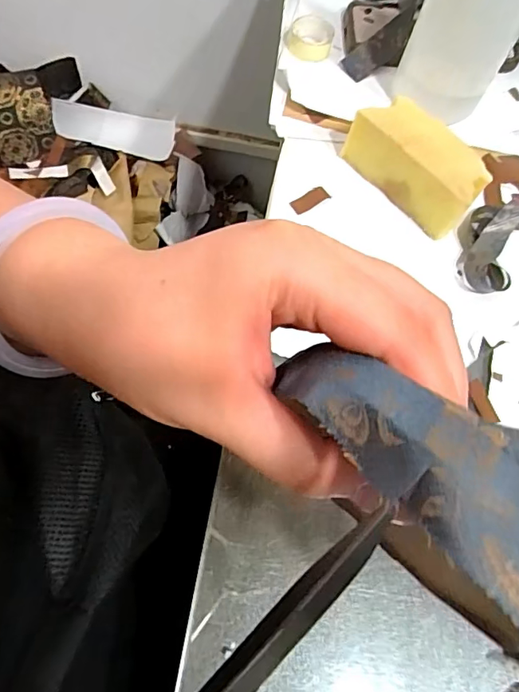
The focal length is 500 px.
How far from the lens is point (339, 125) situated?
0.422m

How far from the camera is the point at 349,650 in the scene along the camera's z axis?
11.36 inches

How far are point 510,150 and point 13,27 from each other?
686 mm

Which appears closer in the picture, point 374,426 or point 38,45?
point 374,426

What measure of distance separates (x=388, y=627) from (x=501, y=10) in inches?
16.44

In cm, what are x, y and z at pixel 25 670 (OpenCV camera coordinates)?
(-12.6, 17.3, 27.6)

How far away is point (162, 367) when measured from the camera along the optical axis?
15.5 centimetres

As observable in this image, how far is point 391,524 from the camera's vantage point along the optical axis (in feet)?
0.383

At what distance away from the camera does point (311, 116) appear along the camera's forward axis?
16.72 inches

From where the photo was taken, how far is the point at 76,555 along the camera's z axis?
1.025ft

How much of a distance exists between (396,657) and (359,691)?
0.027 m

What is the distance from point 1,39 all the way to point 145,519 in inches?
28.89

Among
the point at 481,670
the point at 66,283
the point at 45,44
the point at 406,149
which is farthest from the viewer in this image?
the point at 45,44

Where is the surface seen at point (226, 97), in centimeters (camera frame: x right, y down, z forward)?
(-5.2, -39.2, 77.4)

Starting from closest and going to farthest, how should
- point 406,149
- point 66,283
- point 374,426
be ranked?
point 374,426 → point 66,283 → point 406,149

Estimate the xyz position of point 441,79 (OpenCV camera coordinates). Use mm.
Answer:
(151, -222, 411)

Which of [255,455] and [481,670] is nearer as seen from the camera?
[255,455]

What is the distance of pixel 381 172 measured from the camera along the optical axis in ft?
1.300

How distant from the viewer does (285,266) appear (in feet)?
0.471

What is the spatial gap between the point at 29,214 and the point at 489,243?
0.323 m

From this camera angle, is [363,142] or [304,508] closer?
[304,508]

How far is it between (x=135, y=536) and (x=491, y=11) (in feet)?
1.498

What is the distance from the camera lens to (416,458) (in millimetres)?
119
